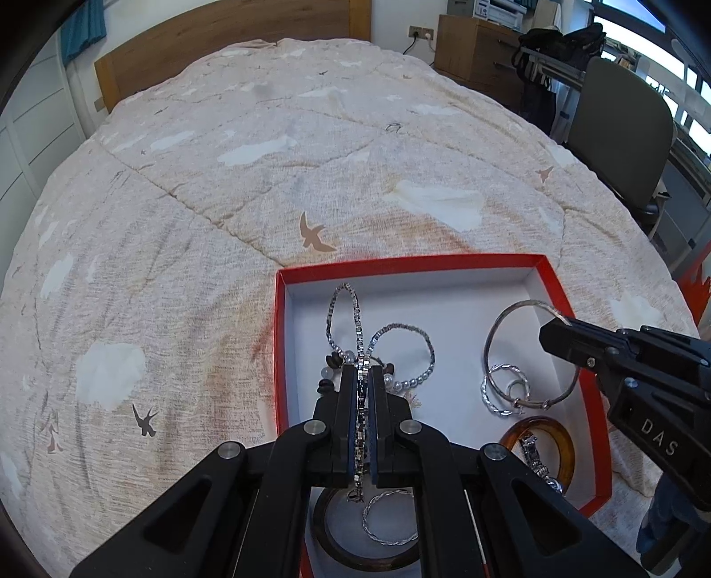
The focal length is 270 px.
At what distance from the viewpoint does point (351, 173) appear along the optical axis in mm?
291

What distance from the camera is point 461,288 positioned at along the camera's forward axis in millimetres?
201

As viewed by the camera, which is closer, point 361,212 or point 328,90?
point 361,212

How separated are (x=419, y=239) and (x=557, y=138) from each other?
176.1cm

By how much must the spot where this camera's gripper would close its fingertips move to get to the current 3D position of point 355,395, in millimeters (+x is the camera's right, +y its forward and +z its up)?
(-2, -32, 0)

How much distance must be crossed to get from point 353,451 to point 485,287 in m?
0.174

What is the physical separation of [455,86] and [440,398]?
0.741 metres

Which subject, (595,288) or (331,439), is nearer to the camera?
(331,439)

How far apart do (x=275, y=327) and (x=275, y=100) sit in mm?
579

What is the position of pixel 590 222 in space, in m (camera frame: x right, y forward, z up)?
(0.309, 0.263, 0.110)

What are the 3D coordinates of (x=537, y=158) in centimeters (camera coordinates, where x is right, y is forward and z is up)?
(28.7, 33.4, 23.8)

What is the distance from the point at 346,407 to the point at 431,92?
0.706 m

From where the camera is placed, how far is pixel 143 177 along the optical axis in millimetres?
311

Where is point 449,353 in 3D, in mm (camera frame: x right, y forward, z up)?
(60, 179, -34)

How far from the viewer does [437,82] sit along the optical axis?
0.526m

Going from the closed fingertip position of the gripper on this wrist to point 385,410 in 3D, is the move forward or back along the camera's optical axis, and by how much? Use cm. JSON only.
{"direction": "back", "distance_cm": 4.3}

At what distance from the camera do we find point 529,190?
287 millimetres

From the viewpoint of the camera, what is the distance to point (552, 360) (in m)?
0.177

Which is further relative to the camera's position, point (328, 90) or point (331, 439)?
point (328, 90)

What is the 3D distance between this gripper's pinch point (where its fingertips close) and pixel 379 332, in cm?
5.2

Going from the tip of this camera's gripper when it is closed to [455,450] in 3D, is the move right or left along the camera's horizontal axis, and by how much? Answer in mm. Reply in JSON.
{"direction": "right", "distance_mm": 29}

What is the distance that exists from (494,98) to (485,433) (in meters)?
1.742

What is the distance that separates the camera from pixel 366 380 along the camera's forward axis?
0.116m

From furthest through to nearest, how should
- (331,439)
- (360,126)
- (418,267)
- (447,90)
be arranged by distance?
(447,90), (360,126), (418,267), (331,439)

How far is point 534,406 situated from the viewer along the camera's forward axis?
15.9 centimetres

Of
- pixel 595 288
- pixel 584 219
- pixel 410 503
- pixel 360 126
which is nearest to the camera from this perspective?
pixel 410 503

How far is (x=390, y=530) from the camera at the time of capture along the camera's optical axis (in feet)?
0.401
